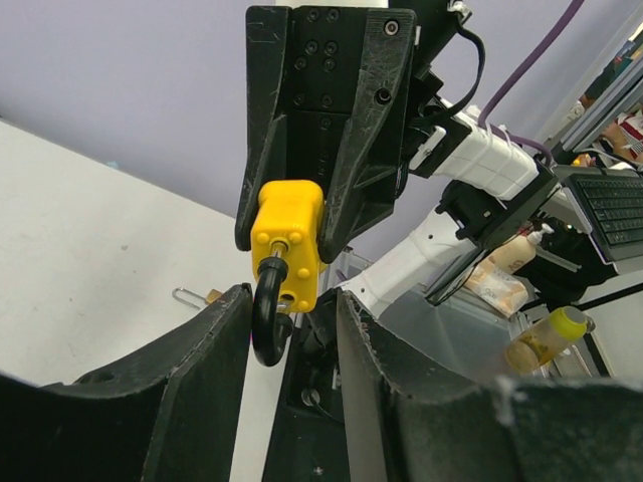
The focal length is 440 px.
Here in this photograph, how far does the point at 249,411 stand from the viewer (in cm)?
62.0

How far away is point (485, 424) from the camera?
0.103ft

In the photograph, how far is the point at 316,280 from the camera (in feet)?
0.571

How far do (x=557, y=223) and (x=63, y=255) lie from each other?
138.8cm

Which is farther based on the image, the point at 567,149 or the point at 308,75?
the point at 567,149

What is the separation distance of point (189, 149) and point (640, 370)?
2.534 meters

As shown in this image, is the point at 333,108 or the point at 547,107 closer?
the point at 333,108

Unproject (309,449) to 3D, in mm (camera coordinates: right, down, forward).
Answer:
(-17, 298, 615)

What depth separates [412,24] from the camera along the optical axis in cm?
19.7

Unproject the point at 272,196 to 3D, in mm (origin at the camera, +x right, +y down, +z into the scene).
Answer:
(-20, -18, 179)

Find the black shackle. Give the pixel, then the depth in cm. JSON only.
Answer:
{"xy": [269, 321], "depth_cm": 13.6}

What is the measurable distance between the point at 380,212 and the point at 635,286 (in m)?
1.845

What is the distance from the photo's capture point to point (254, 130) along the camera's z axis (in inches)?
7.96

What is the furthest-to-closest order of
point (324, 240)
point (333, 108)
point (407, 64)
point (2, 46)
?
point (2, 46)
point (333, 108)
point (407, 64)
point (324, 240)

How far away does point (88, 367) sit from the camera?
1.856ft

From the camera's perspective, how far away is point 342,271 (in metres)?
0.914

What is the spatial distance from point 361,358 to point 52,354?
609 millimetres

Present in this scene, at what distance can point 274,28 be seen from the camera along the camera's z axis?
209mm
